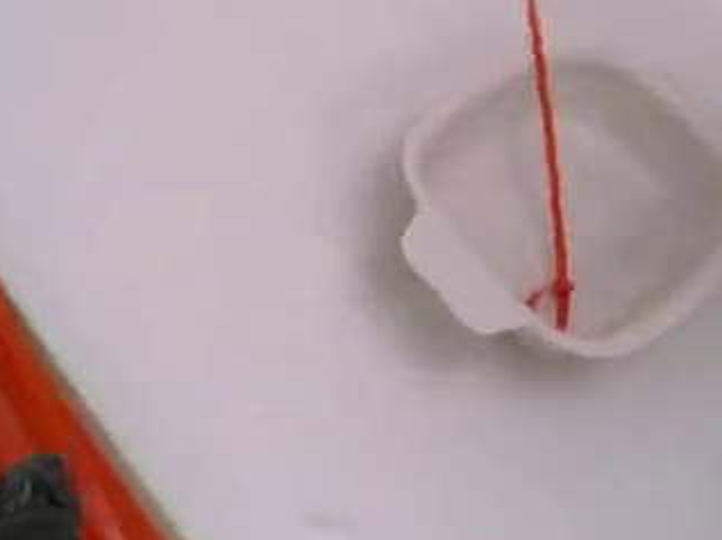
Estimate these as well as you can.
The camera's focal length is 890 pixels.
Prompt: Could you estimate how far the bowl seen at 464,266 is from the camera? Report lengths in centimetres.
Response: 36.1 centimetres

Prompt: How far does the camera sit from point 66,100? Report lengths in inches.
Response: 15.4 inches

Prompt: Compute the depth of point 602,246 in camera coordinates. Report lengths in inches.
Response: 17.7 inches

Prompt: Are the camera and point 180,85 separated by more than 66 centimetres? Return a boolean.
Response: false

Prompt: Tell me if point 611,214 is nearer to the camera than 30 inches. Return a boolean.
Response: true

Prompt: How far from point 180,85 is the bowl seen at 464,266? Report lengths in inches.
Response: 6.4 inches

